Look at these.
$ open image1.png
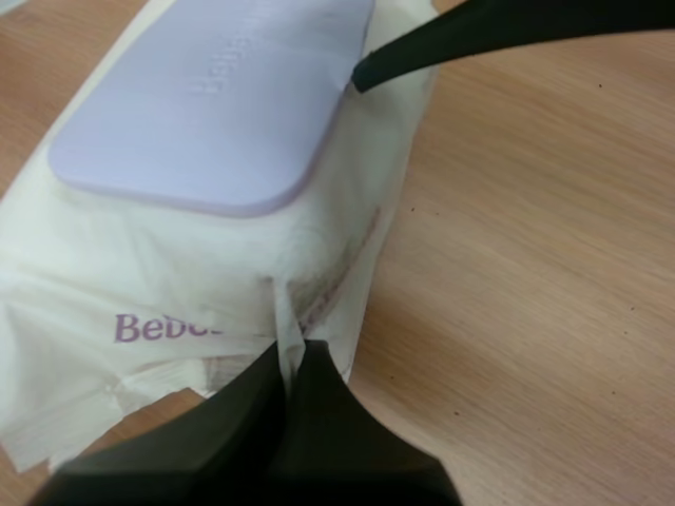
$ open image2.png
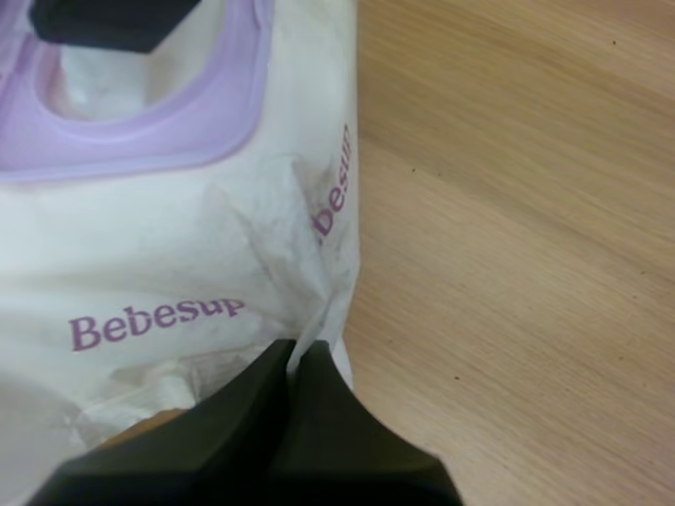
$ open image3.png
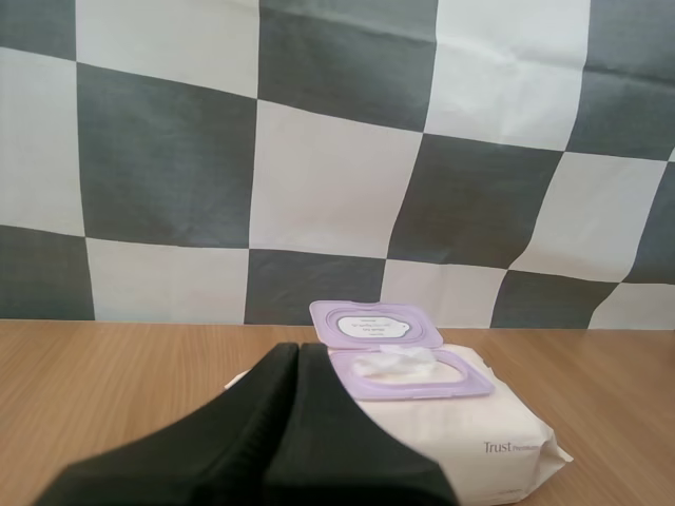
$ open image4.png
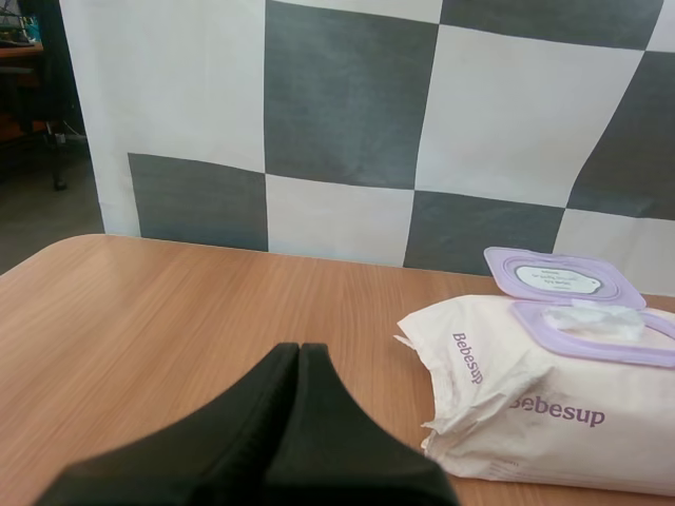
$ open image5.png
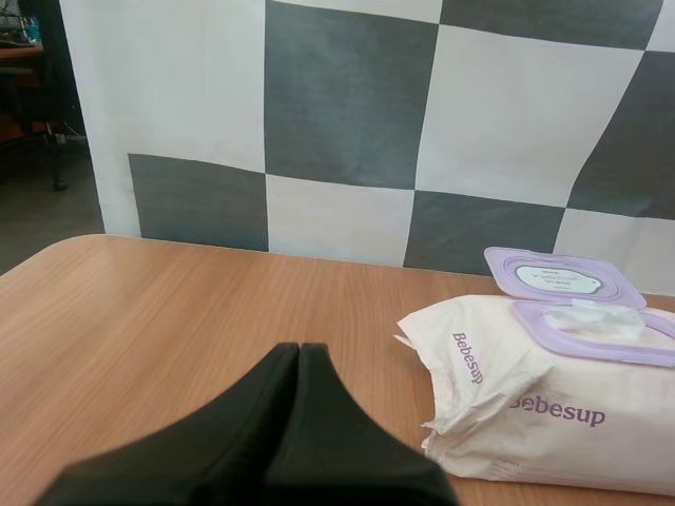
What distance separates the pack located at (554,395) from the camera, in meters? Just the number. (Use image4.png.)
0.212

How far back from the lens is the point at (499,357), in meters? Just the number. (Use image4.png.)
0.242

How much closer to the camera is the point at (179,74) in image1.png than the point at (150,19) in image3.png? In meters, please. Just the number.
0.219

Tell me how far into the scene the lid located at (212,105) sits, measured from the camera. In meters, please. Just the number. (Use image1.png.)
0.109

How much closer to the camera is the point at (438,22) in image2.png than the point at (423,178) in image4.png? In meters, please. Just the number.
0.182

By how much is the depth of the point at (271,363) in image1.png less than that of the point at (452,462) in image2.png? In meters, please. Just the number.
0.038

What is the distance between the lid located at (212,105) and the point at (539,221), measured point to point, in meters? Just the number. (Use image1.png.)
0.160

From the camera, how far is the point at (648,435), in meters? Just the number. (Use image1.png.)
0.157

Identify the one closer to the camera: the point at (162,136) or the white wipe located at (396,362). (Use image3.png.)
white wipe located at (396,362)

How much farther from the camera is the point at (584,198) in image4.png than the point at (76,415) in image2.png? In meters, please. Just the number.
0.260

